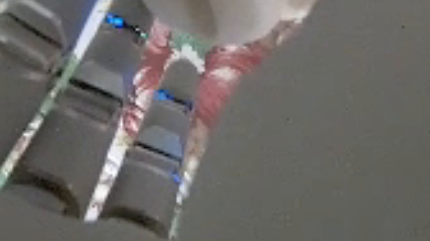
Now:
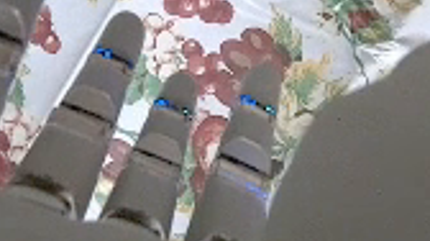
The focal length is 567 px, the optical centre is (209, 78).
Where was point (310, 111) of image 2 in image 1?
out of view
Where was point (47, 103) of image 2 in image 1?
out of view
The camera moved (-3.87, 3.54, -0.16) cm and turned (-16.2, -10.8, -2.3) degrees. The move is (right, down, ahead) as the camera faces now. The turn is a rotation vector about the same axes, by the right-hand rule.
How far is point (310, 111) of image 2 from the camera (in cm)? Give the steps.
Match in image 1: out of view, so can't triangulate
Depth ~ 47.1 cm
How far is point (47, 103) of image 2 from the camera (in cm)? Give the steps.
Match in image 1: out of view, so can't triangulate
Depth ~ 51.5 cm
